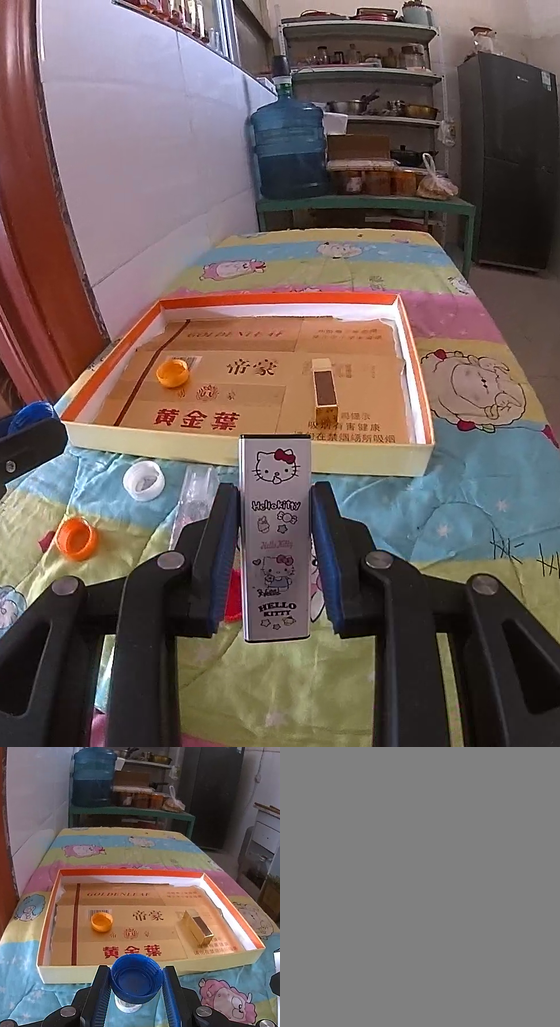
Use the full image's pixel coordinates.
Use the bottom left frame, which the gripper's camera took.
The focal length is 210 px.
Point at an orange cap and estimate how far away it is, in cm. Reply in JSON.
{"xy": [101, 920], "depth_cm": 29.4}
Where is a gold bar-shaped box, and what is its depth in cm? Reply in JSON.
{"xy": [198, 928], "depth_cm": 30.0}
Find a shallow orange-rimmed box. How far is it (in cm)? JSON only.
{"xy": [142, 929], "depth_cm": 30.4}
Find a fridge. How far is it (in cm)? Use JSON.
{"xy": [213, 790], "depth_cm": 192.4}
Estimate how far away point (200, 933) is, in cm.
29.5
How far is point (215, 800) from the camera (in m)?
2.00
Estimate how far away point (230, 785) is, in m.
1.89
